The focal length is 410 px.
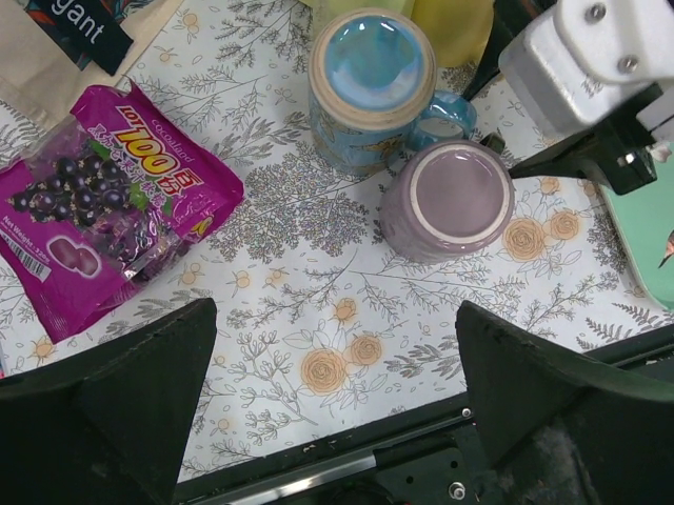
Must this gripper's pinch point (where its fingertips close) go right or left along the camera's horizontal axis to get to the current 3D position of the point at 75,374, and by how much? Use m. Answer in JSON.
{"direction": "left", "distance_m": 0.049}

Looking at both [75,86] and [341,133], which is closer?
[341,133]

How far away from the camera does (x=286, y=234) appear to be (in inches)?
14.34

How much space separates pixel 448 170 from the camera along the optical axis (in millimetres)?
286

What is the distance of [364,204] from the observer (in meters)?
0.37

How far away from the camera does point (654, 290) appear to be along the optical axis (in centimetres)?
36.9

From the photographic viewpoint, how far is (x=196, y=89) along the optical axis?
370 mm

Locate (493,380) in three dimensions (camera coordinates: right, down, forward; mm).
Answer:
(42, 34, 112)

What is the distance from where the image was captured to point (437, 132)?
0.32 metres

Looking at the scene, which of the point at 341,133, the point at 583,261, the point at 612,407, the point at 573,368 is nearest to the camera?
the point at 612,407

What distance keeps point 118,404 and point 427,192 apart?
23.9 centimetres

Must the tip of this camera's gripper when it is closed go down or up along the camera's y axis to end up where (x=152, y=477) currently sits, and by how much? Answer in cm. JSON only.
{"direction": "down", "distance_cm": 3.5}

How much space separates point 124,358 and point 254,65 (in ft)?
1.14

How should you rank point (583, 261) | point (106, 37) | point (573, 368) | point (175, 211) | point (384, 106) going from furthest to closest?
point (583, 261) → point (106, 37) → point (175, 211) → point (384, 106) → point (573, 368)

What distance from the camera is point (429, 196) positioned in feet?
0.93

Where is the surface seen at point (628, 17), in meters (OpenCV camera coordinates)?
(0.093, -0.077, 0.131)

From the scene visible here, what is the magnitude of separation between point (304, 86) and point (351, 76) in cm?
13.0

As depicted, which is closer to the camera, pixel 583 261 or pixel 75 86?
pixel 75 86

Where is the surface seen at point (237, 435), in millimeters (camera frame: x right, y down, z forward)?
(-87, 154, 351)

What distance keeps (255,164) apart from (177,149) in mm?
71

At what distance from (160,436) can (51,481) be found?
0.126ft

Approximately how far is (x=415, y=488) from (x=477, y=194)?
25.4 cm

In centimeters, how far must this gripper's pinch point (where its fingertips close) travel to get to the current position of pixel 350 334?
21.7

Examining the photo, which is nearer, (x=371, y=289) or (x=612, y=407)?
(x=612, y=407)

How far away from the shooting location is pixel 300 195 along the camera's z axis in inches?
14.45

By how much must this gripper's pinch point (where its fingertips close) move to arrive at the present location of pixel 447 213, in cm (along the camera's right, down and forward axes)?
(7.7, -4.9, 13.5)

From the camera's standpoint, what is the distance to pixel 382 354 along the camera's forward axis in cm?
36.0
